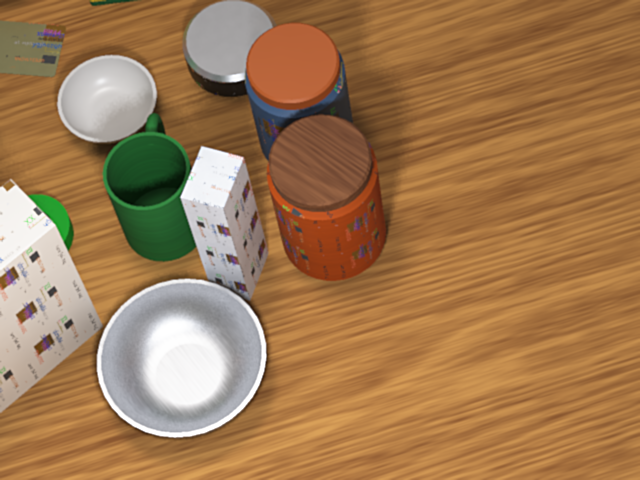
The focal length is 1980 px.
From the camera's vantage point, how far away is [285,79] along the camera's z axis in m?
1.591

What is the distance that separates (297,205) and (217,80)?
21.7 cm

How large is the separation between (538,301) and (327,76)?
254 mm

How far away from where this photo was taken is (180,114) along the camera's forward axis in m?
1.736

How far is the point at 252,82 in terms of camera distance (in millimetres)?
1594

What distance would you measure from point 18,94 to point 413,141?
35.6 centimetres

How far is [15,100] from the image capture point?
1757 millimetres

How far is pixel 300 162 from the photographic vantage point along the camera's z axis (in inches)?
60.83

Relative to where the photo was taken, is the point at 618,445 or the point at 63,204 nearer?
the point at 618,445

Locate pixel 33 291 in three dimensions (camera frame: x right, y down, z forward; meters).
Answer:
(-0.221, 0.040, 1.526)

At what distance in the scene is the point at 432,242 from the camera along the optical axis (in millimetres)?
1659

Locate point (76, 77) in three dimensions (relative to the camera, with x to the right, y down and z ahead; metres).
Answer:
(-0.214, -0.143, 1.737)

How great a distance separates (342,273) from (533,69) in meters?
0.259

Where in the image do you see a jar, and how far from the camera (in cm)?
(327, 197), 152.9 cm

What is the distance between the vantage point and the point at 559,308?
1.623 m

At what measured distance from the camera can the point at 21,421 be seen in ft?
5.320

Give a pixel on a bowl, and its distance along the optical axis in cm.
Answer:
(181,358), 162.9 cm

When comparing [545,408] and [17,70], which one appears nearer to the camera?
[545,408]

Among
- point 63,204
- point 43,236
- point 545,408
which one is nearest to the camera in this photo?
point 43,236
